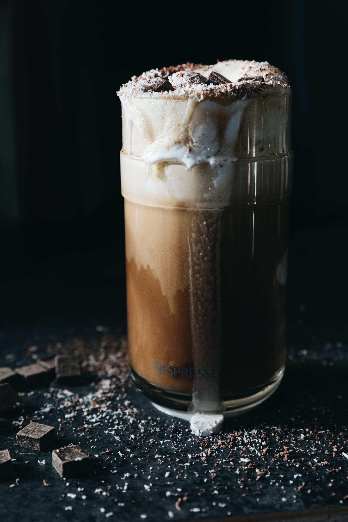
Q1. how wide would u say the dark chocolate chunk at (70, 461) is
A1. Roughly 1.5 centimeters.

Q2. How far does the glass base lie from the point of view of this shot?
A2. Roughly 36.6 centimeters.

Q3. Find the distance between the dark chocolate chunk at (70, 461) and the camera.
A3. Roughly 33.4 centimeters.

